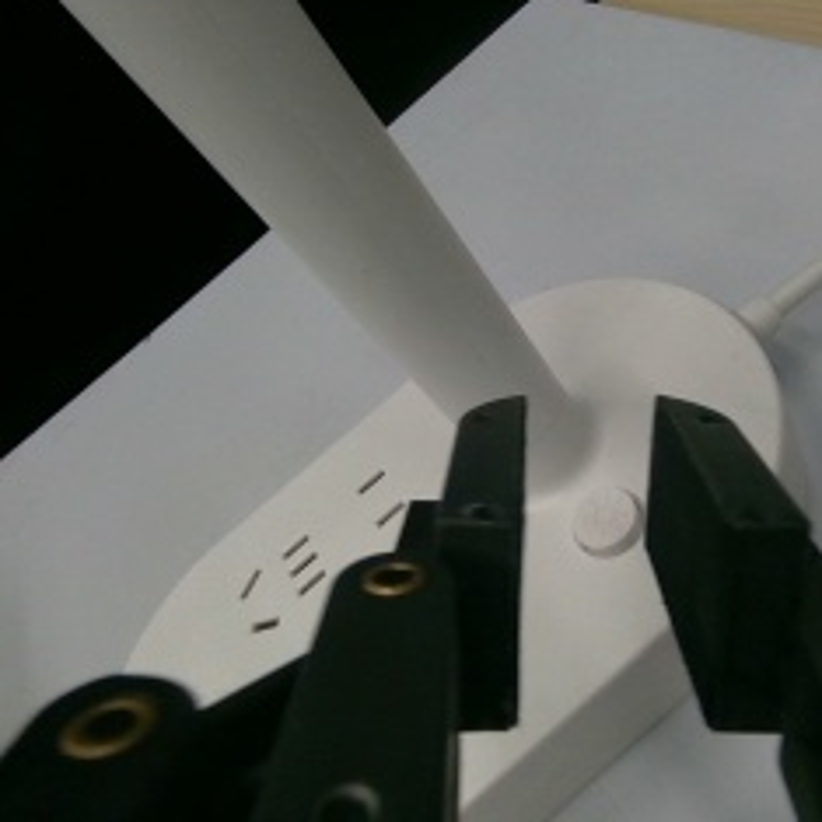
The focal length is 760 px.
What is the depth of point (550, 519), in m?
0.159
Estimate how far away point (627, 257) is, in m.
0.241
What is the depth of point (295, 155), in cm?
9.9
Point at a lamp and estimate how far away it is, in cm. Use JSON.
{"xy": [596, 334], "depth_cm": 18.3}
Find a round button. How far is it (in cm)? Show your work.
Position in the image: (606, 519)
Edges: (606, 487), (606, 554)
Size in pixels = 554 - 487 = 67 px
Physical size: about 1.4 cm
Depth = focal length * physical size / size in pixels = 760 * 1.4 / 67 = 15.9 cm
